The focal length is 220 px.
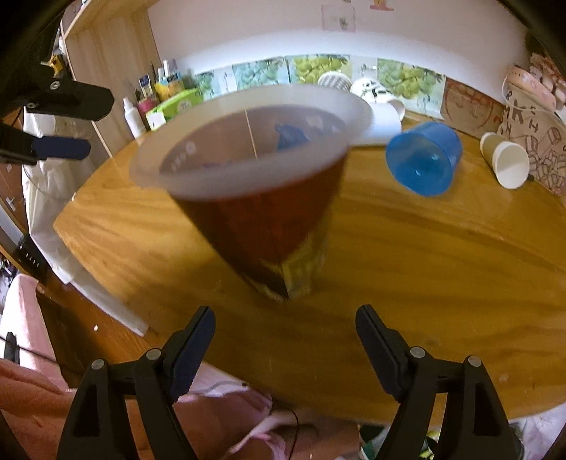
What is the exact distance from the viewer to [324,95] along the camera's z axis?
7.8 cm

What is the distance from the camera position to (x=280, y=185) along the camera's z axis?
5.0 cm

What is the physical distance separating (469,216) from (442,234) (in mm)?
56

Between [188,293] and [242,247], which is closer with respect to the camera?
[242,247]

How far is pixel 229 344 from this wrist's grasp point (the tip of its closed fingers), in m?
0.04

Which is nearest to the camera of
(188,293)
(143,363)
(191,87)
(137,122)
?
(143,363)

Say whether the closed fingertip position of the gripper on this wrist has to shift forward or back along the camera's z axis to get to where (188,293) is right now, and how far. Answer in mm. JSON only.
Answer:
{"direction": "forward", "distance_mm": 25}

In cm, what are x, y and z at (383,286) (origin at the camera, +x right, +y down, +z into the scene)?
(6.7, 2.5, 13.9)

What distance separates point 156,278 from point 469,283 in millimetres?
261

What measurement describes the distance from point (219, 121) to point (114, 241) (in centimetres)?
21.2

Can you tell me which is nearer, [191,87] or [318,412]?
[318,412]

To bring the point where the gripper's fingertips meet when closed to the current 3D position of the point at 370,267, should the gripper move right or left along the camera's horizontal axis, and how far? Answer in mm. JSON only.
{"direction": "right", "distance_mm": 59}

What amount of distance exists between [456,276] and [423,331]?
2.25 inches

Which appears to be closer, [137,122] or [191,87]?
[137,122]

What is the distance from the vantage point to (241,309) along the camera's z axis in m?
0.14

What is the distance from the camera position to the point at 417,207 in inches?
6.99

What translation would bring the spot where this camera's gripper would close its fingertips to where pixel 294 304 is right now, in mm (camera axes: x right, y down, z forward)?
(4, -1, 12)

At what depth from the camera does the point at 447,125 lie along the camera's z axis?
11.51 inches

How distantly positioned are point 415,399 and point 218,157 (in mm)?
134

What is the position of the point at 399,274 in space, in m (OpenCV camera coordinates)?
(0.081, 0.018, 0.143)

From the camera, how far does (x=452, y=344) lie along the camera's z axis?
106 mm

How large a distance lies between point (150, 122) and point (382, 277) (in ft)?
1.97

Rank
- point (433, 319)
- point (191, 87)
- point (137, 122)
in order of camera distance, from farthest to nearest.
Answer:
point (191, 87) > point (137, 122) > point (433, 319)

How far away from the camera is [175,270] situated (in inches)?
6.62

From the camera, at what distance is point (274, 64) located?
385 mm

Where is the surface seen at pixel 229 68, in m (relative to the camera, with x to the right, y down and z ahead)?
(-0.152, -0.481, 0.418)

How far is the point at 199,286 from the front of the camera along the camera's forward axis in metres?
0.16
